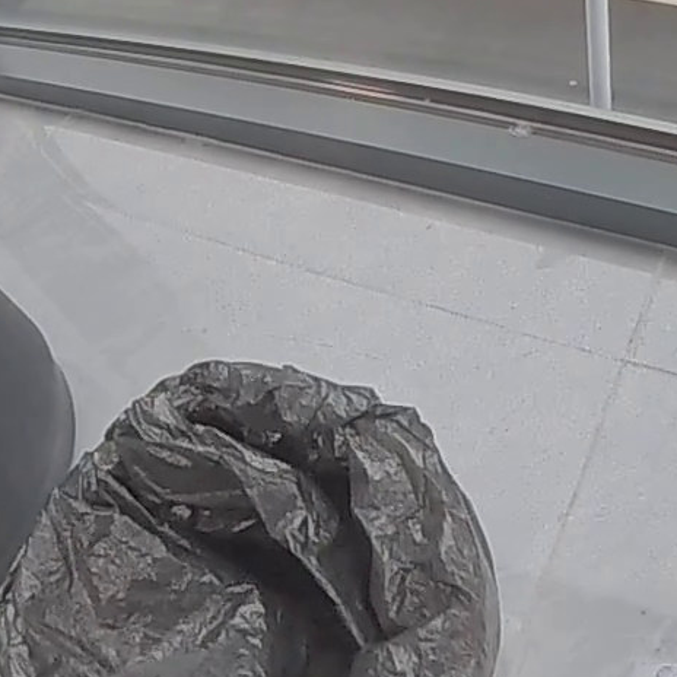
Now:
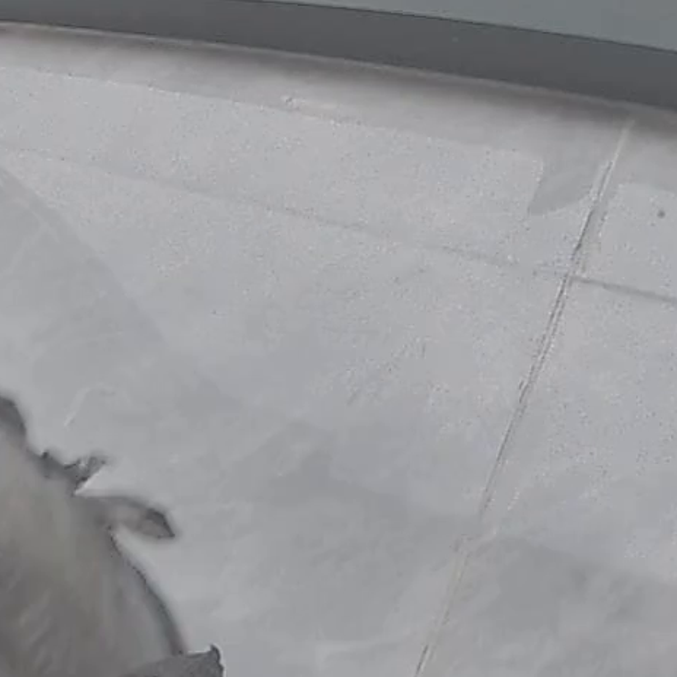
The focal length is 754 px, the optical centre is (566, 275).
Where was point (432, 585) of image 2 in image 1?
[545, 541]
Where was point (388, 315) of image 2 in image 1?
[512, 381]
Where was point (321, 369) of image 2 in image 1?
[471, 413]
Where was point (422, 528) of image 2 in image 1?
[538, 509]
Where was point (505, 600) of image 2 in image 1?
[588, 550]
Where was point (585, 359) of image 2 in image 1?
[634, 412]
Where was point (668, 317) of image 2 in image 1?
out of view
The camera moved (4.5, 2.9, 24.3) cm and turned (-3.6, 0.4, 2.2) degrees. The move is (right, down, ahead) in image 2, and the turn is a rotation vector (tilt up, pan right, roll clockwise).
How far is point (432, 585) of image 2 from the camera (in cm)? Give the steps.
In image 1: (545, 541)
Lens distortion: too large to triangulate
Depth ~ 30.8 cm
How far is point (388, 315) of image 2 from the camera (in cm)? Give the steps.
In image 1: (512, 381)
Lens distortion: small
Corrected for the turn = (512, 381) rotated by (3.6, -0.4, -2.2) degrees = (510, 335)
Parallax in x = 510 - 388 = 122 px
Pixels from centre = 510 - 566 = -56 px
Depth = (focal length * move right - pixels from centre * move ahead) / parallax = (754 * 4.5 - (-56) * 24.3) / 122 = (3393 - (-1360.8)) / 122 = 4753.8 / 122 = 39.0 cm
